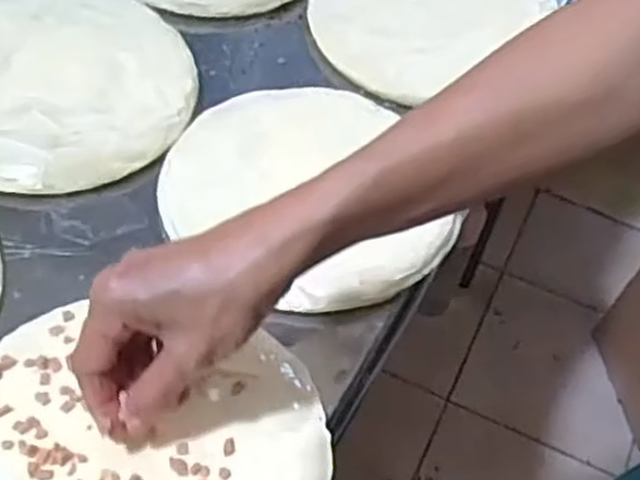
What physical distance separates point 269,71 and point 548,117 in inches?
12.73

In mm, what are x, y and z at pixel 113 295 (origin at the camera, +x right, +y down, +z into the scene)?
(-94, 25, 361)

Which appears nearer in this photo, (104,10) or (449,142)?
(449,142)

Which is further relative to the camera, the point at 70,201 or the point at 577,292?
the point at 577,292

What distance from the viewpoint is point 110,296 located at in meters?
0.362

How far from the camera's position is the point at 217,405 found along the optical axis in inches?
17.02

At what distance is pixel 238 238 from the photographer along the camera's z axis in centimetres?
36.2

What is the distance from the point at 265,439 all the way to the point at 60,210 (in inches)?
8.81

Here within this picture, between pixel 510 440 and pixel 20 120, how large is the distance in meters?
0.979

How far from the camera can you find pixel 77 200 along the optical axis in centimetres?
54.1

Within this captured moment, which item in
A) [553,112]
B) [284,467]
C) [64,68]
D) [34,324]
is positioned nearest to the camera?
[553,112]

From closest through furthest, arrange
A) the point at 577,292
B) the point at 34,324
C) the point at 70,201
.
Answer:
1. the point at 34,324
2. the point at 70,201
3. the point at 577,292

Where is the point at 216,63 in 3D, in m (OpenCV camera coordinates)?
(-0.082, -0.138, 0.642)

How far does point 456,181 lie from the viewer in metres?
0.362

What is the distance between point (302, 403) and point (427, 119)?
175 mm

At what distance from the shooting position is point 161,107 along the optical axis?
58.4cm

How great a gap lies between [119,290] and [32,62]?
1.024ft

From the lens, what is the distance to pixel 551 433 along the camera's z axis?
1298mm

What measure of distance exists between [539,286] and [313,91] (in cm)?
85.7

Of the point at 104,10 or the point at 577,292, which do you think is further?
the point at 577,292

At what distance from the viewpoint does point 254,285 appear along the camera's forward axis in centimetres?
35.1

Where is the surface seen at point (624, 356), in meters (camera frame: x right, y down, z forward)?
(0.498, 0.191, 1.307)

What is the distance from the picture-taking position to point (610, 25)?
0.345 meters
